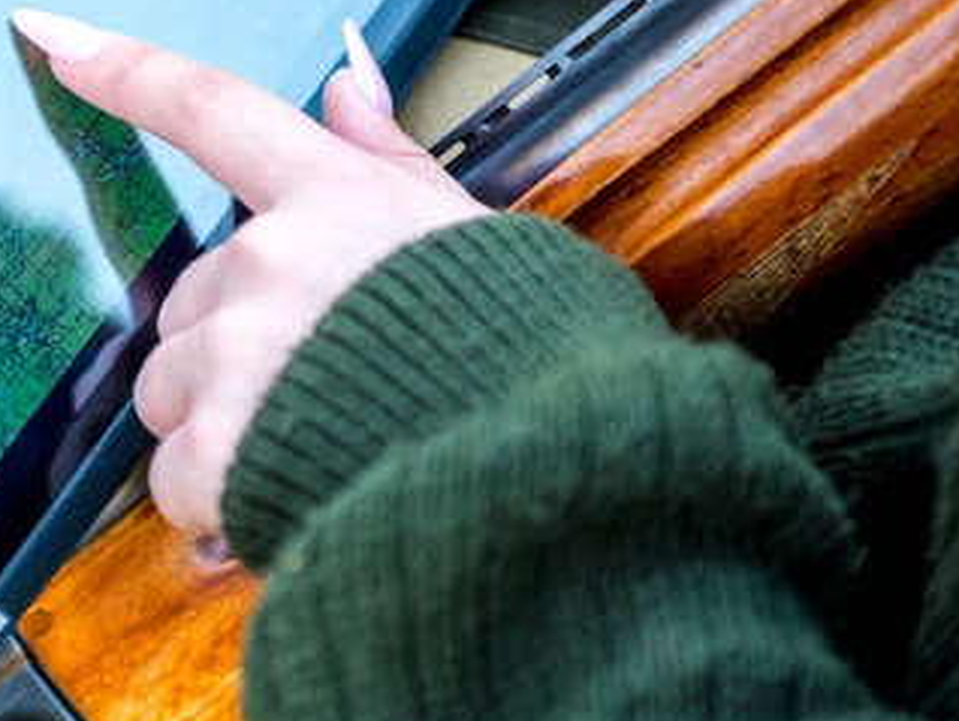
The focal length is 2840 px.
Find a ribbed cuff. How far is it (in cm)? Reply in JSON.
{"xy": [423, 360], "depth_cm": 55.0}
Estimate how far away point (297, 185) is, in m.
0.595
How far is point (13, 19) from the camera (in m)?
0.632
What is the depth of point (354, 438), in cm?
55.0
